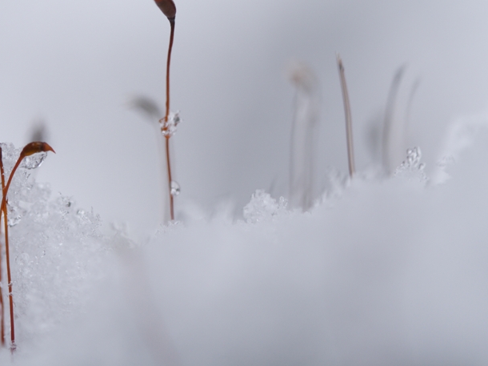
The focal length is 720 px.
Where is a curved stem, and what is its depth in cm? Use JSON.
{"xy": [166, 118], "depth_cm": 5.1}
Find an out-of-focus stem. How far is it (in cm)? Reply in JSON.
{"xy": [347, 118], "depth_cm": 6.1}
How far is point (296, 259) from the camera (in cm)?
3.9
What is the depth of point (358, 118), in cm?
6.4
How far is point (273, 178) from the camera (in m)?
0.062
